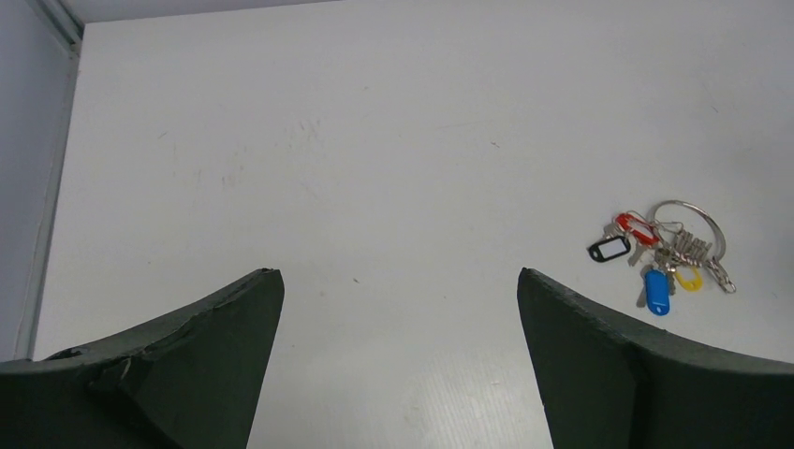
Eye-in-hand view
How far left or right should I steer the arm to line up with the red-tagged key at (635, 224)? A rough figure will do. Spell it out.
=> Right by twenty-five centimetres
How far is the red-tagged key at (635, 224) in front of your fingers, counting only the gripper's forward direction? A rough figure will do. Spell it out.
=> Twenty centimetres
